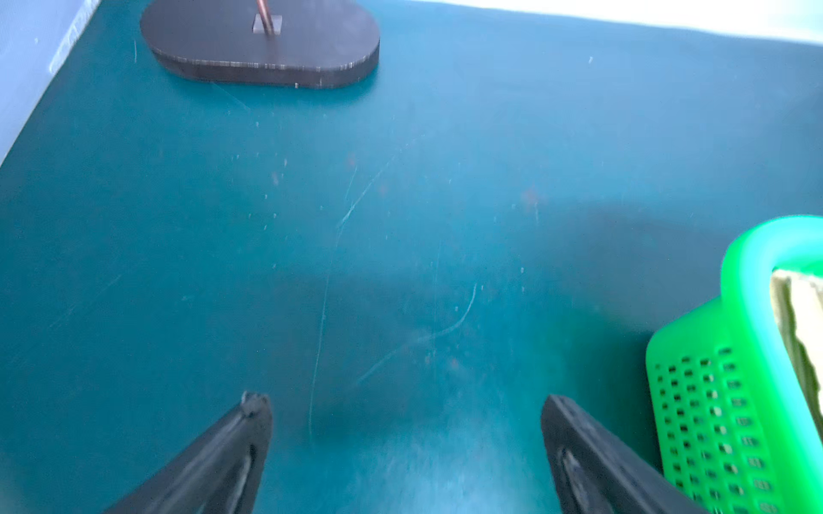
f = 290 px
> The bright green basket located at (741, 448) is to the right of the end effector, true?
Yes.
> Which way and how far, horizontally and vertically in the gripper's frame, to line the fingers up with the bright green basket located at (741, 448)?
Right: 5.7 in, down: 1.6 in.
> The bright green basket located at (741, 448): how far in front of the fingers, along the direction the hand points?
About 0.5 in.
